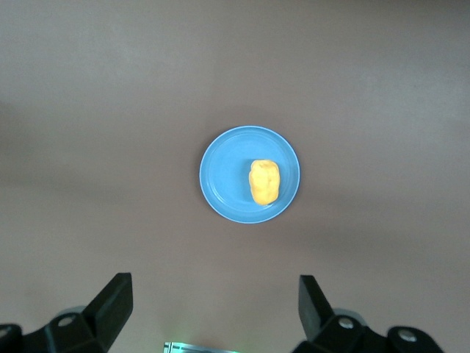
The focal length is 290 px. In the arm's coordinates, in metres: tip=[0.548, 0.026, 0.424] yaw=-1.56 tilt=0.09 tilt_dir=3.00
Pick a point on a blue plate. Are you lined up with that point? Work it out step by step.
Blue plate: at (229, 157)
Going straight down, the gripper lands at: (232, 164)
Error right in the picture ≈ -0.005 m
Error up in the picture ≈ 0.014 m
Picture right, in the arm's axes = (cos(yaw), sin(yaw)) = (cos(-1.56), sin(-1.56)) = (0.011, -1.000)
Picture up, in the arm's axes = (-sin(yaw), cos(yaw)) = (1.000, 0.011)
Move = error right × picture right + error up × picture up = -0.005 × (0.011, -1.000) + 0.014 × (1.000, 0.011) = (0.014, 0.005) m
New position = tip + move = (0.548, 0.026) + (0.014, 0.005) = (0.562, 0.031) m
Length of the move = √(0.014² + 0.005²) = 0.015 m
Lined up (within 0.02 m)? 0.015 < 0.02, so yes
